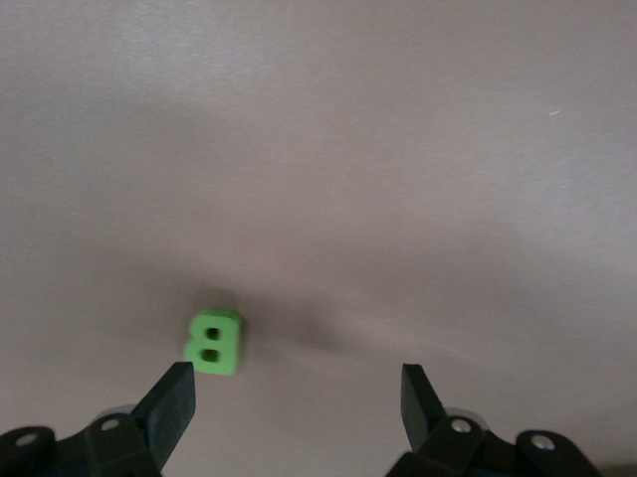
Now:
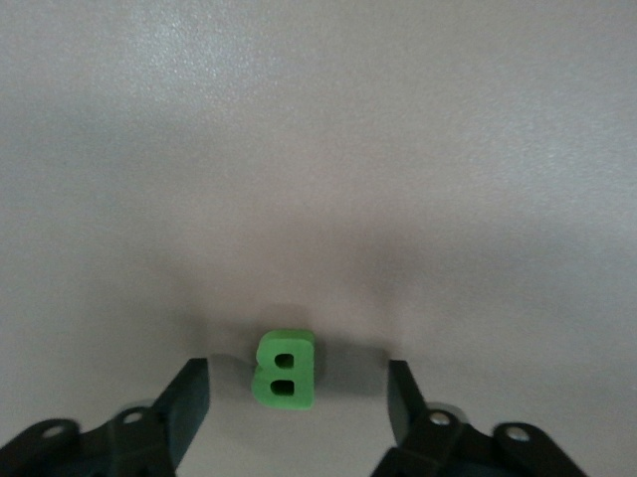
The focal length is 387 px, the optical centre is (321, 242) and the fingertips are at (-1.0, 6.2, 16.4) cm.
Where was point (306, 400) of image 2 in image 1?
[229, 367]
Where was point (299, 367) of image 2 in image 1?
[226, 340]
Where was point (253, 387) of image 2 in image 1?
[184, 352]
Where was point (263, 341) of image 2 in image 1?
[196, 316]
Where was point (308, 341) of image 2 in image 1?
[234, 320]
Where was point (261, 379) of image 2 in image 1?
[192, 346]
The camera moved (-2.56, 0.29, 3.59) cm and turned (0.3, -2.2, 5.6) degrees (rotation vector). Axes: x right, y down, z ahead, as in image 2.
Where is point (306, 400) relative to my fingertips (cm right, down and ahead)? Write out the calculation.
Match in image 1: (229, 367)
Lens distortion: small
Without the rotation = (229, 367) rotated by (-0.3, 2.2, -5.6) degrees = (257, 376)
Disparity in x = 257 − 306 = -49 px
Pixels from centre = 257 − 321 = -64 px
Depth = (focal length × move right − pixels from centre × move ahead) ÷ disparity = (387 × (-2.56) − (-64) × 3.59) ÷ (-49) = (-990.72 − (-229.76)) ÷ (-49) = -760.96 ÷ (-49) = 15.5 cm
Right of the camera = (x − centre x) × depth ÷ focal length = (306 − 321) × 15.5 ÷ 387 = -0.6 cm
Down from the camera = (y − centre y) × depth ÷ focal length = (400 − 242) × 15.5 ÷ 387 = 6.3 cm
From the fingertips = (right, down, depth) − fingertips = (-0.6, 6.3, 15.5) − (-1.0, 6.2, 16.4) = (0.4, 0.1, -0.9) cm
If I closed now, would that point be between the fingertips? yes
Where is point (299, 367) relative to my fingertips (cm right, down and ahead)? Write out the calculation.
Match in image 1: (226, 340)
Lens distortion: small
Without the rotation = (226, 340) rotated by (-0.3, 2.2, -5.6) degrees = (251, 349)
Disparity in x = 251 − 299 = -48 px
Pixels from centre = 251 − 321 = -70 px
Depth = (focal length × move right − pixels from centre × move ahead) ÷ disparity = (387 × (-2.56) − (-70) × 3.59) ÷ (-48) = (-990.72 − (-251.3)) ÷ (-48) = -739.42 ÷ (-48) = 15.4 cm
Right of the camera = (x − centre x) × depth ÷ focal length = (299 − 321) × 15.4 ÷ 387 = -0.9 cm
Down from the camera = (y − centre y) × depth ÷ focal length = (367 − 242) × 15.4 ÷ 387 = 5.0 cm
From the fingertips = (right, down, depth) − fingertips = (-0.9, 5.0, 15.4) − (-1.0, 6.2, 16.4) = (0.1, -1.2, -1.0) cm
If I closed now, would that point be between the fingertips? maybe
